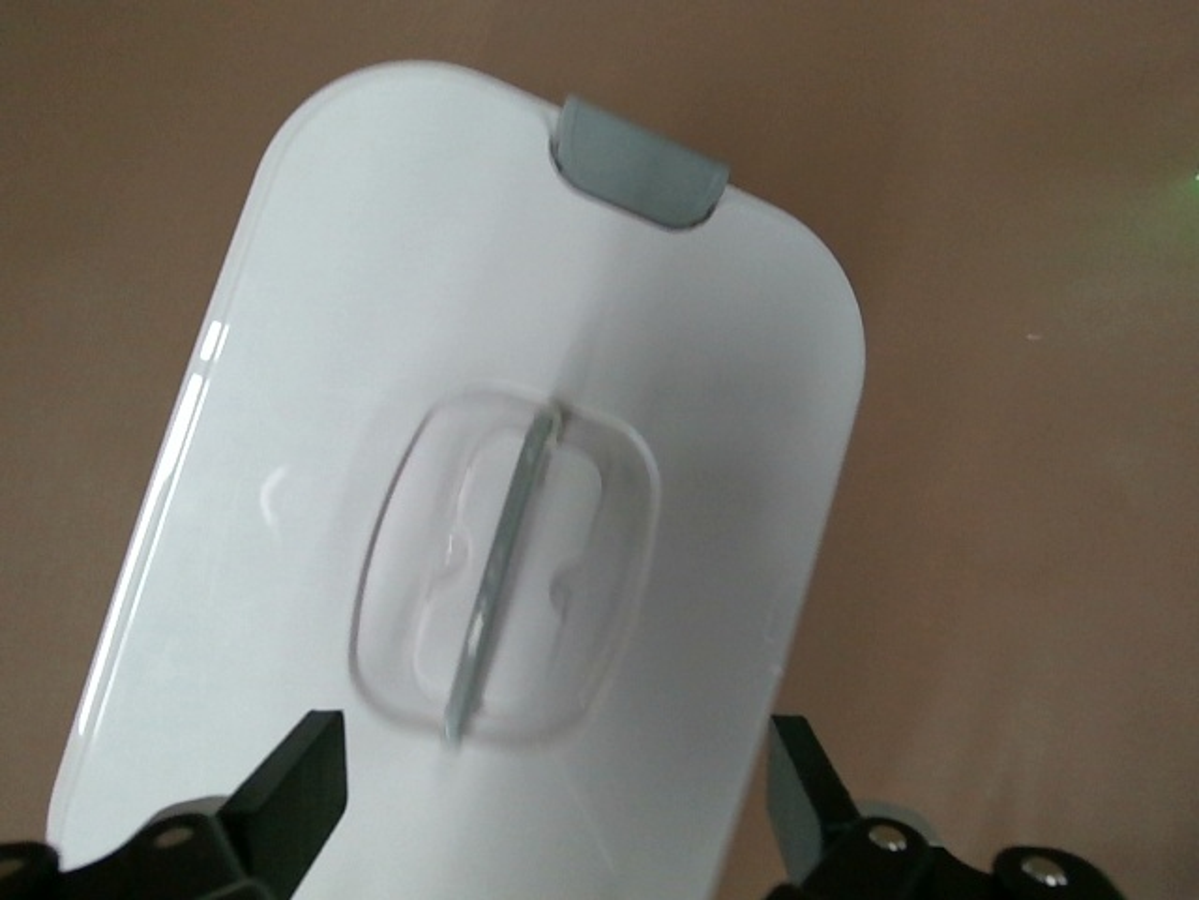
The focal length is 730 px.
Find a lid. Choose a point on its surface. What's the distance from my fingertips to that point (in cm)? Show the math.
Where the fingertips would meet: pixel (559, 732), depth ~ 16.4 cm
Lid: pixel (493, 482), depth ~ 26.3 cm
Ahead = object depth - fingertip depth = 26.3 - 16.4 = 9.9 cm
Right of the fingertips ~ -3.0 cm
Down from the fingertips ~ -5.3 cm
Straight-line distance = sqrt(ahead**2 + right**2 + down**2) = sqrt(9.9**2 + (-3.0)**2 + (-5.3)**2) = 11.6 cm
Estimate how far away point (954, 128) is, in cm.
47.0
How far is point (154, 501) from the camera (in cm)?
23.1
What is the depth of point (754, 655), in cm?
28.8
